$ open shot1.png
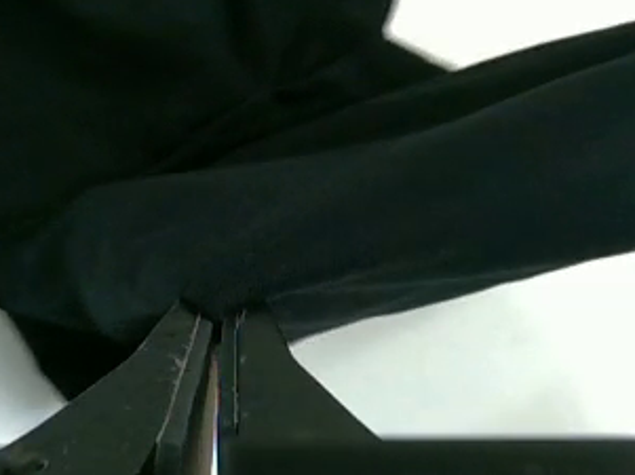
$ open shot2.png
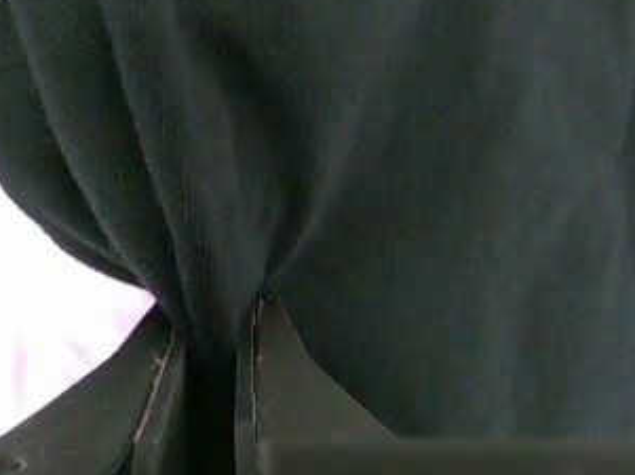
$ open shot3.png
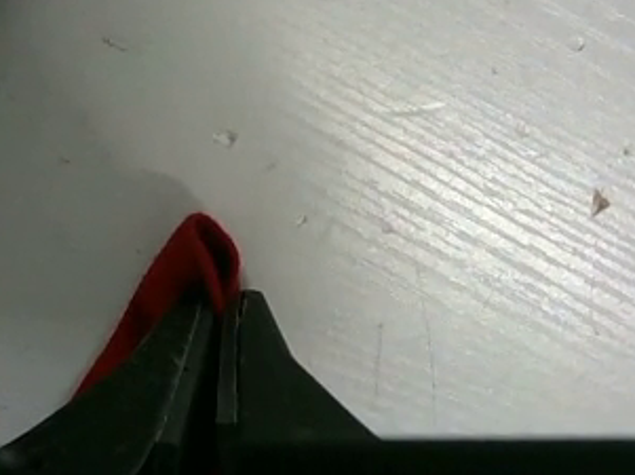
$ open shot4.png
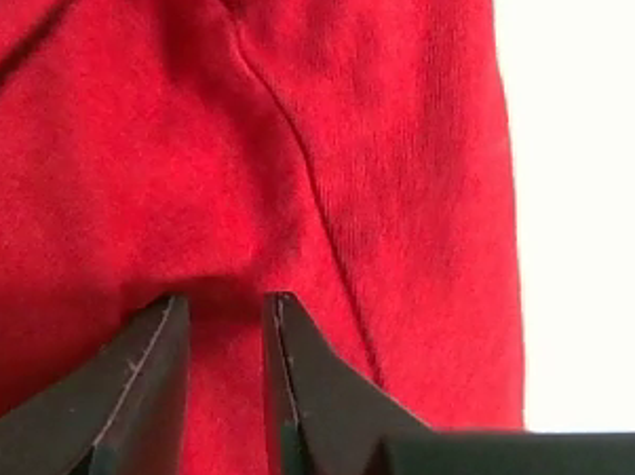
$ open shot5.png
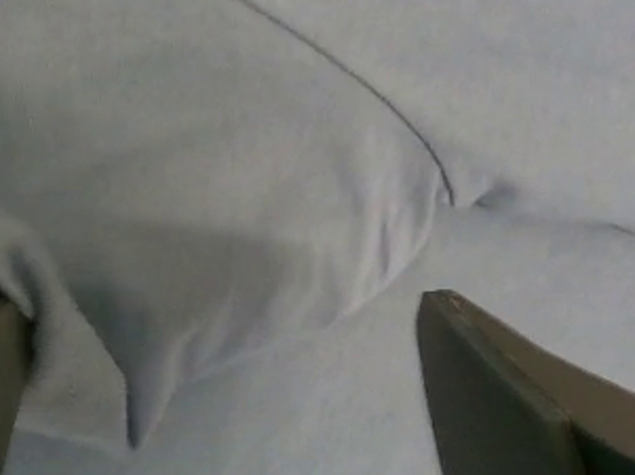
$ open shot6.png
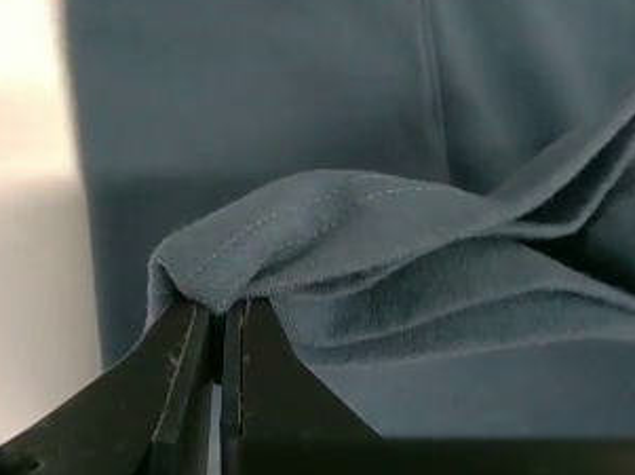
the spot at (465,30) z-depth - 281 mm
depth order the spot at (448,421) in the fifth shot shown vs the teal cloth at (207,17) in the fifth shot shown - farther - the teal cloth at (207,17) in the fifth shot shown
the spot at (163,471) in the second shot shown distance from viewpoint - 88 mm
